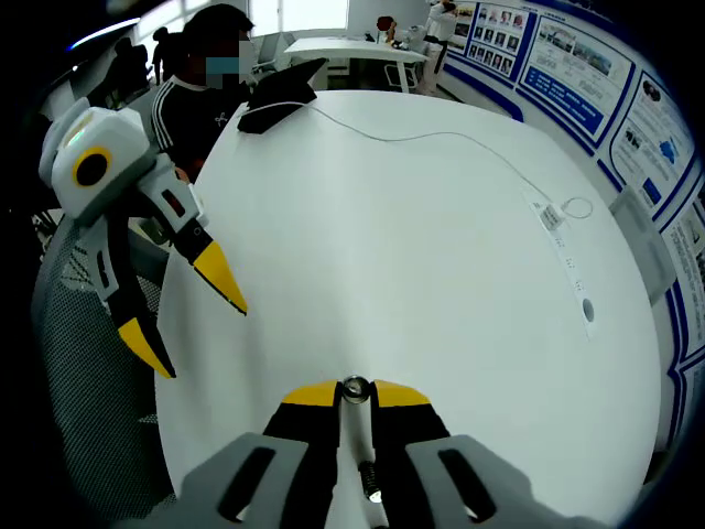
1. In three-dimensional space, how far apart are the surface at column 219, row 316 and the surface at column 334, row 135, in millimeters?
~346 millimeters
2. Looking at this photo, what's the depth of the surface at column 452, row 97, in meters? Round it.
~2.52 meters
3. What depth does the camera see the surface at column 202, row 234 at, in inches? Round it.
~5 inches
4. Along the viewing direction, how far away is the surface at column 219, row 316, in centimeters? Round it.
~20 centimeters
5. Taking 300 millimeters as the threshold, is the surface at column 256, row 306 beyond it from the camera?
nope
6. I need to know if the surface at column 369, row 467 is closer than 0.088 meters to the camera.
nope
